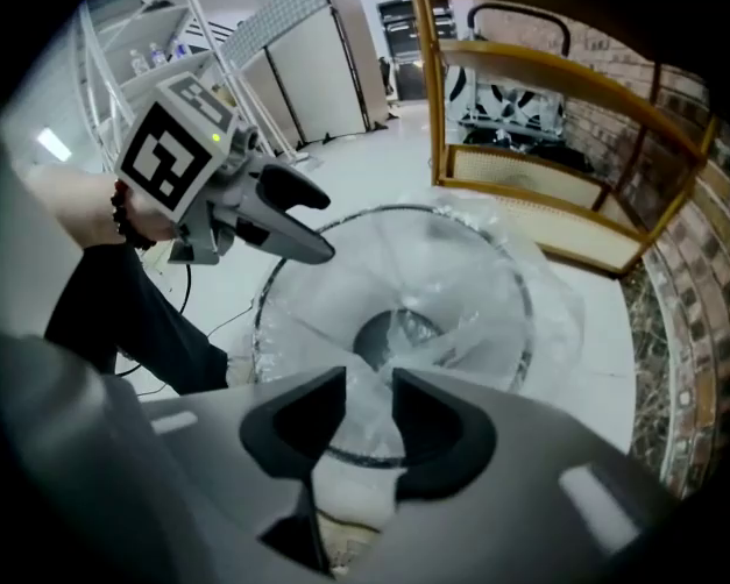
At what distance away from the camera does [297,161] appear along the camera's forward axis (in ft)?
3.38

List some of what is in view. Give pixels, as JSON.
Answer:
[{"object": "basket", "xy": [470, 303]}]

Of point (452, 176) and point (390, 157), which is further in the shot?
point (390, 157)

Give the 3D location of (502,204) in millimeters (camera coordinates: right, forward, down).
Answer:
(306, 306, -194)

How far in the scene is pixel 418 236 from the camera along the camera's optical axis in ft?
0.68

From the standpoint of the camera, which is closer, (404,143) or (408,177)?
(408,177)

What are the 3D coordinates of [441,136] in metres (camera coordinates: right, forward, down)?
(0.158, 0.272, -0.319)

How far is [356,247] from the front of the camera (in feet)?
0.74

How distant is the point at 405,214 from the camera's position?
0.19 meters

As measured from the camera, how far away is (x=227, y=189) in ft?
0.32

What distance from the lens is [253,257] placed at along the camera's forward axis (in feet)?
2.01

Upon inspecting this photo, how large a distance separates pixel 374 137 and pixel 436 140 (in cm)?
142.6

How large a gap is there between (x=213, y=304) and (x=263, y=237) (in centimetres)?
64.5

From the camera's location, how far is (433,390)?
0.07 m

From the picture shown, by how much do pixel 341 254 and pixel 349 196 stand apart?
646mm

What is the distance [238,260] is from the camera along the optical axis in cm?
63.7

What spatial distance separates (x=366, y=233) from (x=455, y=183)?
0.893ft

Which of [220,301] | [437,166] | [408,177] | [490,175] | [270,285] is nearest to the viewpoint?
[270,285]
